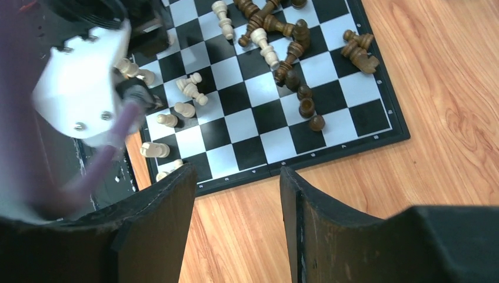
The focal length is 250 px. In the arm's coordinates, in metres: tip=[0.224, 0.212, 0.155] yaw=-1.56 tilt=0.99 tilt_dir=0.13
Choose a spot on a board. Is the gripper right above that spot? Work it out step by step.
Board: pixel (246, 135)
Spot straight below the gripper: (264, 168)
Offset right in the picture ≈ -0.019 m
Offset up in the picture ≈ 0.035 m
Picture right, in the arm's axes = (cos(yaw), sin(yaw)) = (cos(-1.56), sin(-1.56)) = (0.011, -1.000)
Picture up, in the arm's axes = (-sin(yaw), cos(yaw)) = (1.000, 0.011)
Move = offset right · picture right + offset up · picture up = -0.019 · (0.011, -1.000) + 0.035 · (1.000, 0.011) = (0.035, 0.019) m
Goal = tip + move = (0.224, 0.212) + (0.035, 0.019) = (0.259, 0.231) m
Distance to move = √(0.035² + 0.019²) = 0.040 m
Lined up (within 0.02 m)? 0.040 ≥ 0.02, so no
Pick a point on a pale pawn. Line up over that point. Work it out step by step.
Pale pawn: pixel (259, 35)
Spot straight below the gripper: (264, 168)
Offset right in the picture ≈ 0.000 m
Offset up in the picture ≈ 0.140 m
Picture right, in the arm's axes = (cos(yaw), sin(yaw)) = (cos(-1.56), sin(-1.56)) = (0.011, -1.000)
Picture up, in the arm's axes = (-sin(yaw), cos(yaw)) = (1.000, 0.011)
Move = offset right · picture right + offset up · picture up = 0.000 · (0.011, -1.000) + 0.140 · (1.000, 0.011) = (0.140, 0.002) m
Goal = tip + move = (0.224, 0.212) + (0.140, 0.002) = (0.364, 0.214) m
Distance to move = √(0.140² + 0.002²) = 0.140 m
Already lined up (within 0.02 m)? 0.140 ≥ 0.02, so no
